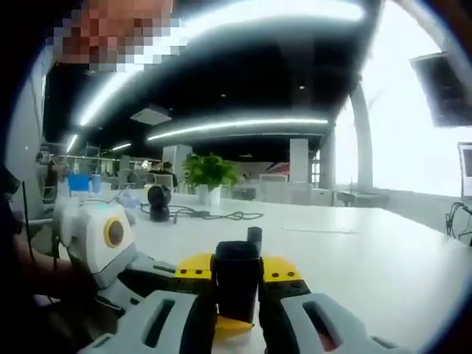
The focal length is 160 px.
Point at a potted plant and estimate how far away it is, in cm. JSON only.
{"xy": [207, 172], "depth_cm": 86.6}
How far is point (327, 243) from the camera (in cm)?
38.1
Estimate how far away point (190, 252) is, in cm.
31.8
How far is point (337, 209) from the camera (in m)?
0.927
